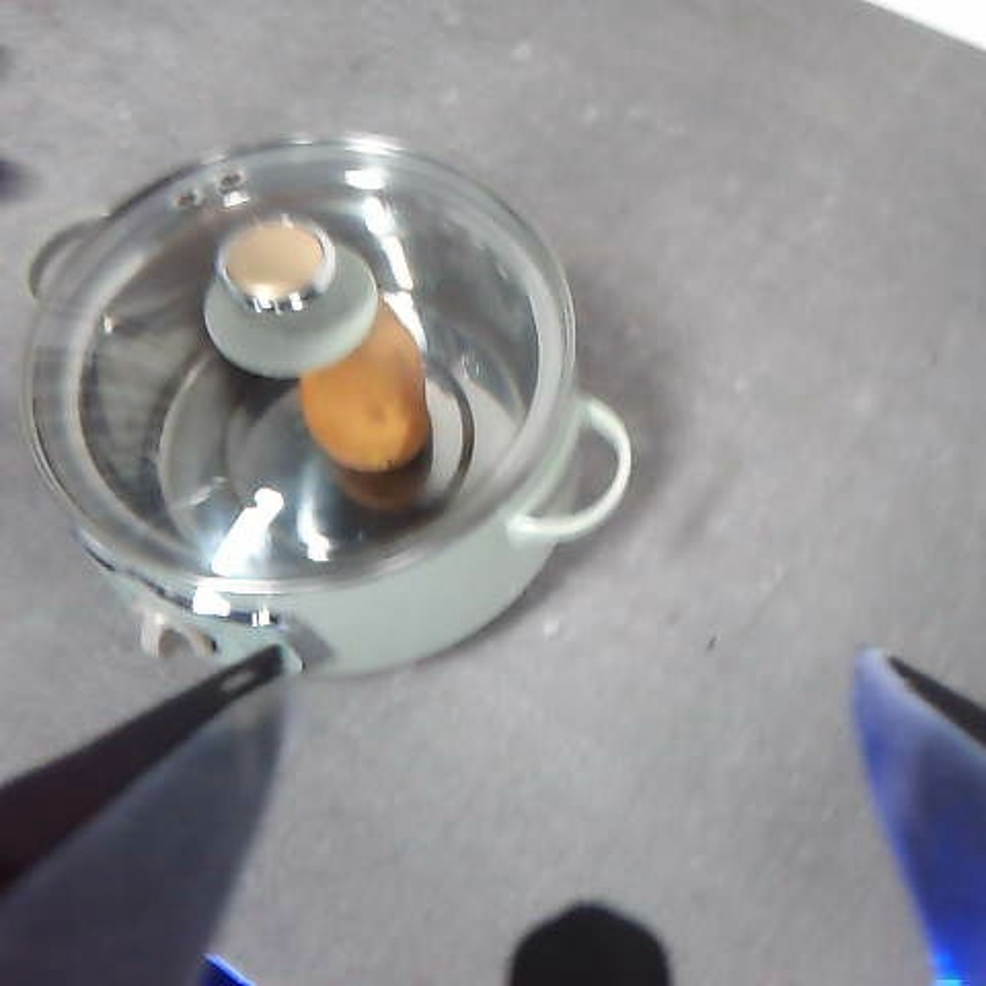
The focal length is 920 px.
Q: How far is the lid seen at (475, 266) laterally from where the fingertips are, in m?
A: 0.050 m left
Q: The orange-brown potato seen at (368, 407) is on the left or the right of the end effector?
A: Left
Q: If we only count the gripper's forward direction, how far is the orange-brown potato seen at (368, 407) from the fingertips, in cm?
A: 31.2 cm
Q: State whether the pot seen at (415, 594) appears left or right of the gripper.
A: Left
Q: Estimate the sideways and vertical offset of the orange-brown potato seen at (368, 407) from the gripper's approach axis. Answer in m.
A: 0.098 m left and 0.051 m down
